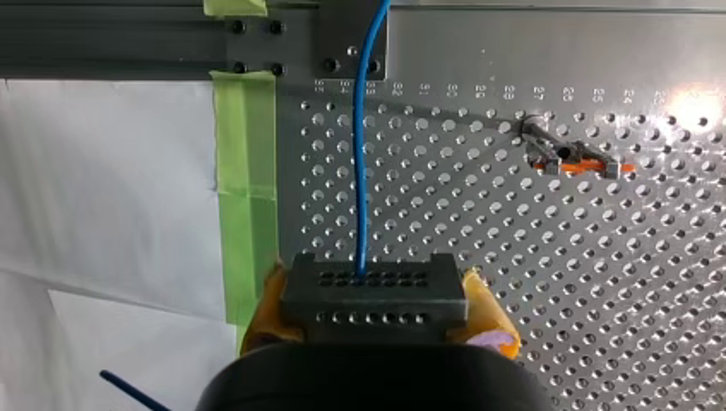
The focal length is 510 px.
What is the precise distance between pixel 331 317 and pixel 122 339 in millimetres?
448

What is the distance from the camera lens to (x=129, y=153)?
434 mm

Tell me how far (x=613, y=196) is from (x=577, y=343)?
0.12 metres

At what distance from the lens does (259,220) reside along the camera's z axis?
1.405 ft

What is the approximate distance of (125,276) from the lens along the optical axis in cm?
47.1

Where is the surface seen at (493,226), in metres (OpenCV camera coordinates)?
(0.099, 0.005, 0.396)

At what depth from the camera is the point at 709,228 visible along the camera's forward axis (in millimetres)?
370

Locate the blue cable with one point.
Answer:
(362,161)

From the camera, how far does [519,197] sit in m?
0.39

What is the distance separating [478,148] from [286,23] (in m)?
0.17

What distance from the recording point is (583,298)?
0.40 meters

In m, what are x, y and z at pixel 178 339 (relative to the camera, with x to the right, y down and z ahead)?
(-0.172, 0.111, 0.479)

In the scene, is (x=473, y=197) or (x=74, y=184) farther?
(x=74, y=184)

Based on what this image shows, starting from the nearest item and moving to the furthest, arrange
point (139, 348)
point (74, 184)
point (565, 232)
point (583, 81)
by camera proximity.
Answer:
point (583, 81), point (565, 232), point (74, 184), point (139, 348)

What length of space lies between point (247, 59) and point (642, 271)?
1.109 ft

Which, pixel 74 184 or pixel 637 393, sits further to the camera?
pixel 74 184

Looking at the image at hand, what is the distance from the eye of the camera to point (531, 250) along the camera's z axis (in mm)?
399

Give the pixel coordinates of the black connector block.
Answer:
(372, 288)

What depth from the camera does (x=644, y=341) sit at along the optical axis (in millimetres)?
405
